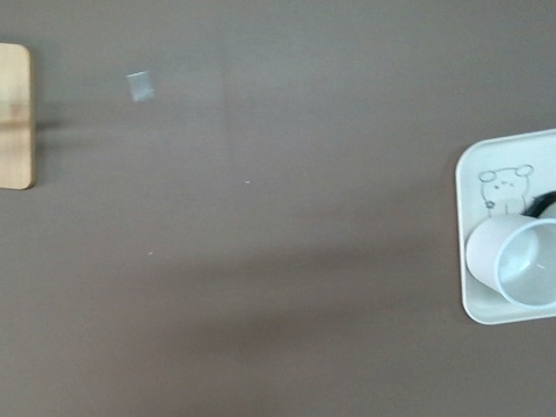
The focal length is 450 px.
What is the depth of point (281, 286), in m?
0.552
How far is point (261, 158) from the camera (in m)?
0.519
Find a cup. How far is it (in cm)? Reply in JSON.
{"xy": [526, 256], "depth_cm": 52.8}
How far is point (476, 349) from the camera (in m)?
0.559
